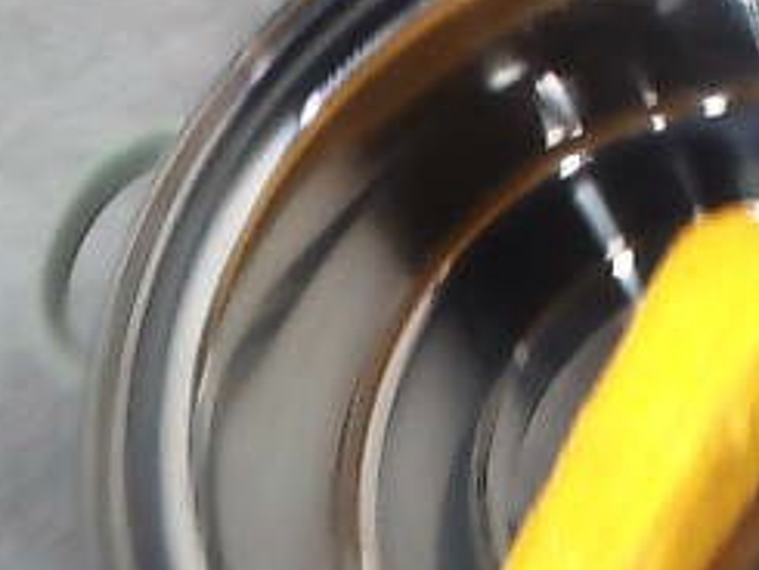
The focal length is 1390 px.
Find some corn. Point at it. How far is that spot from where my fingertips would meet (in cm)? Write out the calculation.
Where the fingertips would meet: pixel (423, 494), depth ~ 13.4 cm
Corn: pixel (732, 345), depth ~ 29.0 cm
Ahead = object depth - fingertip depth = 29.0 - 13.4 = 15.6 cm
Right of the fingertips ~ 6.4 cm
Down from the fingertips ~ -0.1 cm
Distance = sqrt(ahead**2 + right**2 + down**2) = sqrt(15.6**2 + 6.4**2 + (-0.1)**2) = 16.9 cm
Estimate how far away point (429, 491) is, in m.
0.339
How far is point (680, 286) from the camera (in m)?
0.300
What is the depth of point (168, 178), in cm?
29.7
